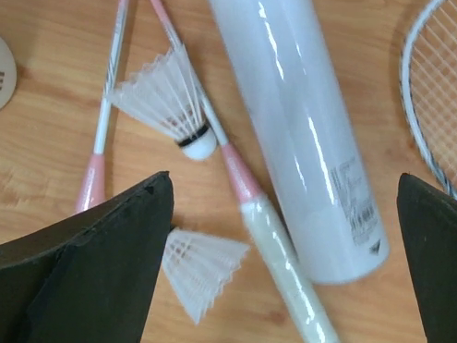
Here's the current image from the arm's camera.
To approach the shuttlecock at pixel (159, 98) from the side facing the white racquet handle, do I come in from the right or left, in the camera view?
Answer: right
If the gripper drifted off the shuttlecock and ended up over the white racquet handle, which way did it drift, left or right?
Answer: right
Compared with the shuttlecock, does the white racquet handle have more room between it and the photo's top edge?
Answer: yes
